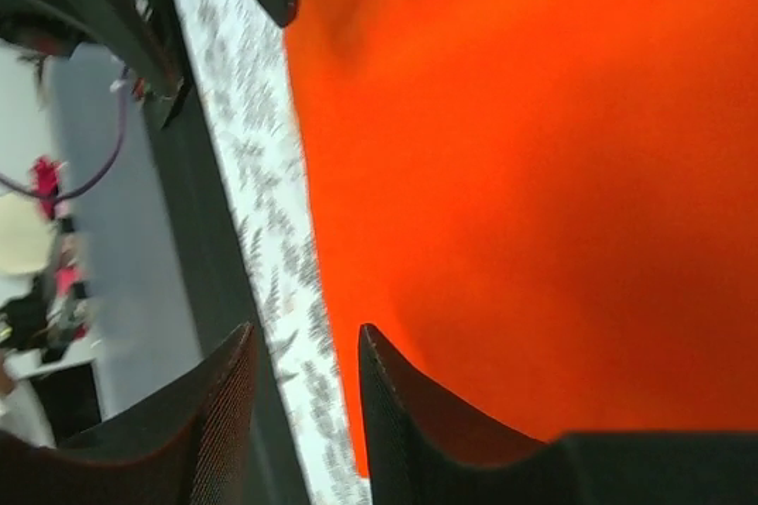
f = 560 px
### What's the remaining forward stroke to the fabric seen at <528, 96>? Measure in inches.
2.3 in from the fingertips.

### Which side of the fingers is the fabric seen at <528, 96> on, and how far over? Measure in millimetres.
My estimate is 63 mm to the right.

